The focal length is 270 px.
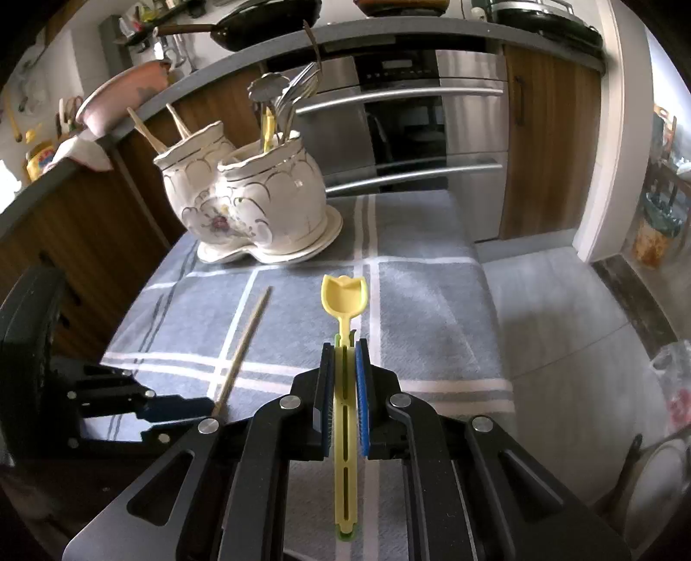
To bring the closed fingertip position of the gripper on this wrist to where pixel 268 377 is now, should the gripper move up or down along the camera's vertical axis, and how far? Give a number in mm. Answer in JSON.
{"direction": "down", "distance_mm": 30}

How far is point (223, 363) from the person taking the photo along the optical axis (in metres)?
0.195

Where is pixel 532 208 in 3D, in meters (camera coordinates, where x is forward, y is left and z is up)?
(0.702, -0.621, 0.256)

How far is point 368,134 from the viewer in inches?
21.67

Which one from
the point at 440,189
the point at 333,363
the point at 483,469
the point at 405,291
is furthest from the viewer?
the point at 440,189

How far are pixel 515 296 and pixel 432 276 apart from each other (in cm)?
72.8

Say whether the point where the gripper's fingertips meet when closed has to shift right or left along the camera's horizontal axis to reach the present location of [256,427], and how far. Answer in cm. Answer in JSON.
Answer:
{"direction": "left", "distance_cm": 2.7}

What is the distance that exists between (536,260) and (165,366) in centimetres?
110.8

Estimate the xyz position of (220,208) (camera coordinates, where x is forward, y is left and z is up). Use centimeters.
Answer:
(21.9, 11.6, 7.1)

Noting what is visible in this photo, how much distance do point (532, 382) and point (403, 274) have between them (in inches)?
24.54

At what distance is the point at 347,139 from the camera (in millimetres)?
556

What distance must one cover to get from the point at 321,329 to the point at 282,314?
0.133 ft

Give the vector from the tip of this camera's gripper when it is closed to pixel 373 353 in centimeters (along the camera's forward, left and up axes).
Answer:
(4.7, -1.7, -1.0)

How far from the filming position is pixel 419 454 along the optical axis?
5.6cm

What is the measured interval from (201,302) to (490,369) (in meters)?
0.273

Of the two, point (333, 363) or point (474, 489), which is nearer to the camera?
point (474, 489)

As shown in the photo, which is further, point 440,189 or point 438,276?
point 440,189

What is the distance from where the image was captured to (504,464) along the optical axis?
0.051 m

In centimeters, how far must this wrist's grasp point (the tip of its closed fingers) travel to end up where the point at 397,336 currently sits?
6.3

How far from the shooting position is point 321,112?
50.3 cm

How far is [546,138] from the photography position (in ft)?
1.709

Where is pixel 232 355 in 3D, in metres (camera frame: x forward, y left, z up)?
(0.199, 0.093, -0.058)

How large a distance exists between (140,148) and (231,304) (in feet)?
2.060

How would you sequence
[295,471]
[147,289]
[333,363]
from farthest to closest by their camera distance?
[147,289]
[295,471]
[333,363]

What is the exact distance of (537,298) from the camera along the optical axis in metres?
0.720

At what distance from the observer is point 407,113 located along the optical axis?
0.513 metres

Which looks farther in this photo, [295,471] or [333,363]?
[295,471]
